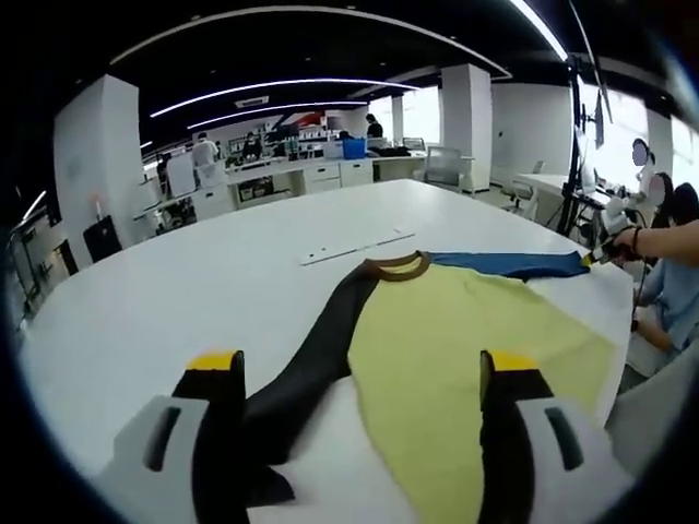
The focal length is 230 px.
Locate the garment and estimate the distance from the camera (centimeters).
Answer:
(470, 338), 26.6 centimeters

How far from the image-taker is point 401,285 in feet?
1.266

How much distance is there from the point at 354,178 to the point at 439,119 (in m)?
3.820

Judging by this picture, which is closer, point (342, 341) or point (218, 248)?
point (342, 341)

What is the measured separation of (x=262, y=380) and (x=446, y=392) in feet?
0.696

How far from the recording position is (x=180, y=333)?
0.291 m

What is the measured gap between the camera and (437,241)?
529mm

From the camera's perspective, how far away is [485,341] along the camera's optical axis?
25.9 centimetres

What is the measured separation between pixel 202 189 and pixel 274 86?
4079mm

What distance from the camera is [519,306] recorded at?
30.4 cm

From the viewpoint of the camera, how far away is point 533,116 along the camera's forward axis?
3.008 metres

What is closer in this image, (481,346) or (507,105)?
(481,346)

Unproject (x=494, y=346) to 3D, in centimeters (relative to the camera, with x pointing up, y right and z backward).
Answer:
(-11.4, 17.4, -24.8)

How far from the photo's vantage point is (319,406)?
0.208 metres

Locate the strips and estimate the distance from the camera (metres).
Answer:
[355, 249], 0.517 metres

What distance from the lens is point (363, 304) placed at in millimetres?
348

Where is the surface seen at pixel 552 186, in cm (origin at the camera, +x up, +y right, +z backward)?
(65.0, 172.7, -146.6)

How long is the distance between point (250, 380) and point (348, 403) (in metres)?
0.125

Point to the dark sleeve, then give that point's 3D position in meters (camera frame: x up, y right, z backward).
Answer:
(311,371), at (-0.127, -0.054, -0.234)

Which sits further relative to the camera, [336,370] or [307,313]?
[307,313]
